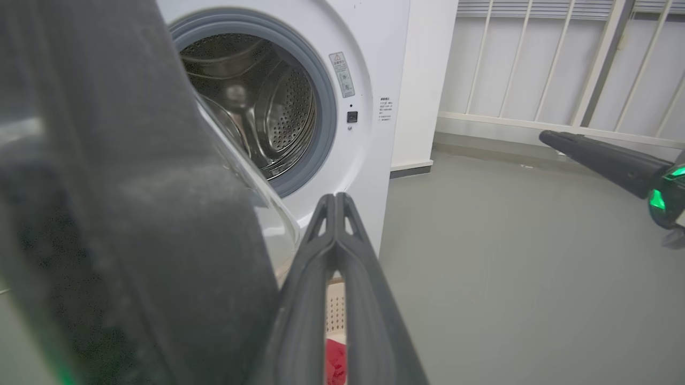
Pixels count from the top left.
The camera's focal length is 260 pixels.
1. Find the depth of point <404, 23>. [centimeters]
44.8 centimetres
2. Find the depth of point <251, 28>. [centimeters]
40.3 centimetres
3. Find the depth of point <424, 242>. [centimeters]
91.3 centimetres
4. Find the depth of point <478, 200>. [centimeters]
116.4 centimetres
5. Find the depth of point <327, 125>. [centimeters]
53.2 centimetres
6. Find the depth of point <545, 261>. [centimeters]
83.8 centimetres
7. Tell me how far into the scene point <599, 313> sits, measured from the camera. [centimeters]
67.1 centimetres
